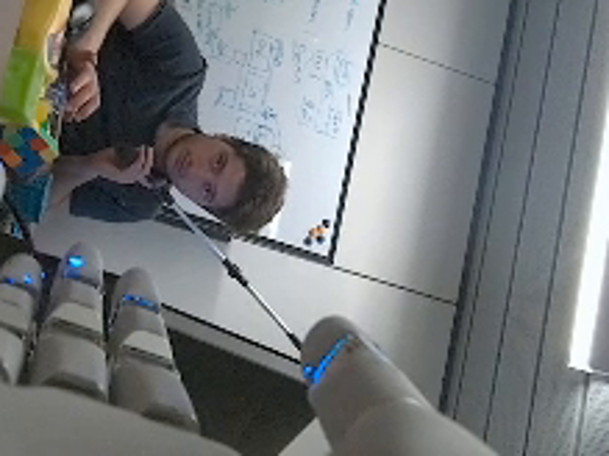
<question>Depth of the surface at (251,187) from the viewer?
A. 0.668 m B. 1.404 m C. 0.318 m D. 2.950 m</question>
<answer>B.</answer>
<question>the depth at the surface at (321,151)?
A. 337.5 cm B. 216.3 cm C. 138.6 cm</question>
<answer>B.</answer>
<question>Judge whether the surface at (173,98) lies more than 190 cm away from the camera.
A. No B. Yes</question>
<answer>A.</answer>
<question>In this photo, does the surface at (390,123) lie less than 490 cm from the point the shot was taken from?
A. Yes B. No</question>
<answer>A.</answer>
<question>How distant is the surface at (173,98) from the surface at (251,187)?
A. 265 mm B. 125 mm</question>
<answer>A.</answer>
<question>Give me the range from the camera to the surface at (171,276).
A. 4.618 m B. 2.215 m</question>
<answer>B.</answer>
